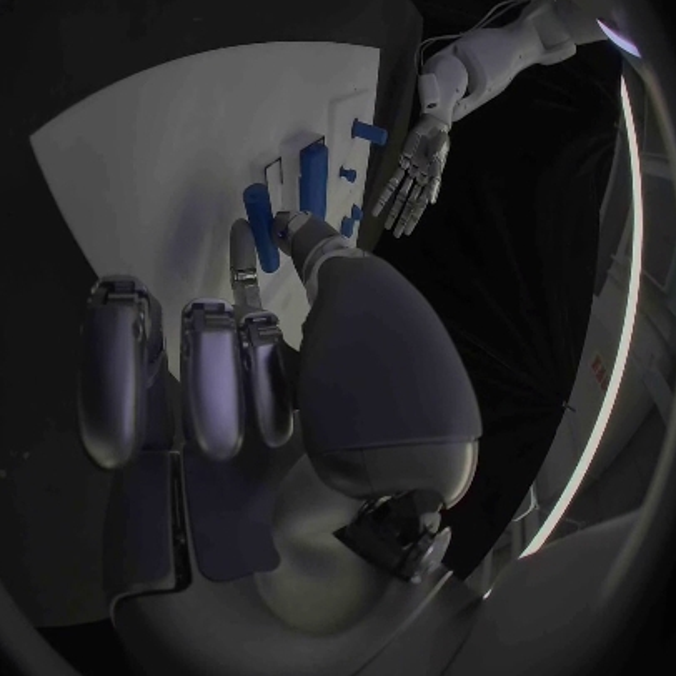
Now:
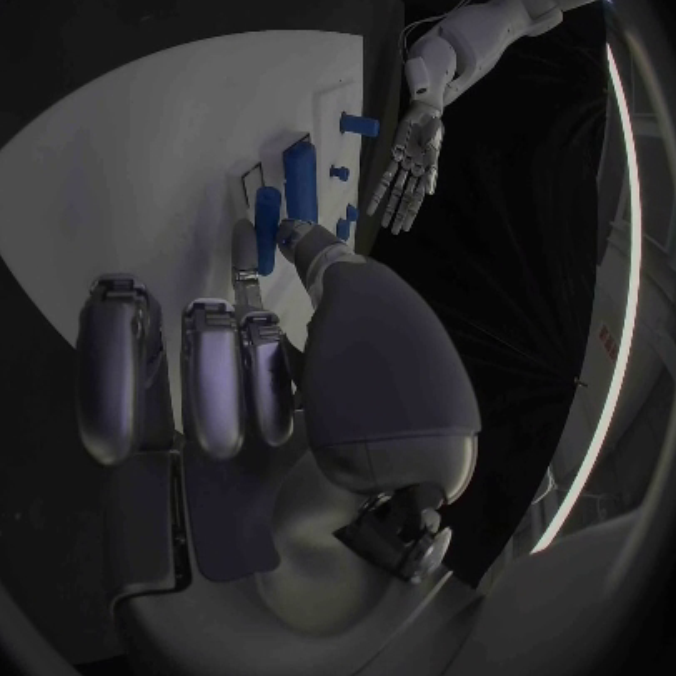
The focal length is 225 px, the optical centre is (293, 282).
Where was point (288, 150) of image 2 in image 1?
[305, 149]
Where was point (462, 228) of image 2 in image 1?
[462, 243]
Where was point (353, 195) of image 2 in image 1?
[359, 197]
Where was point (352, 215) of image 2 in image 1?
[356, 215]
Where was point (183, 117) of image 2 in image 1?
[219, 109]
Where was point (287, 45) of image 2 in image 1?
[310, 55]
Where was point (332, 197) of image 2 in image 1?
[339, 196]
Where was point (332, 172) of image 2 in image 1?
[341, 173]
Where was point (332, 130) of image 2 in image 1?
[344, 135]
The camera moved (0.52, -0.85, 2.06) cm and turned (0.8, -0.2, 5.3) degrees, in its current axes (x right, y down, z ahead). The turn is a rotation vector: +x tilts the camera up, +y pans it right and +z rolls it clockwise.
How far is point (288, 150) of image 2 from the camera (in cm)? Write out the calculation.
Same point in image 1: (305, 149)
Lens distortion: too large to triangulate
Estimated depth ~ 14.6 cm
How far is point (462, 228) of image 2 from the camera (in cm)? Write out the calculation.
Same point in image 1: (462, 243)
Lens distortion: too large to triangulate
Estimated depth ~ 65.7 cm
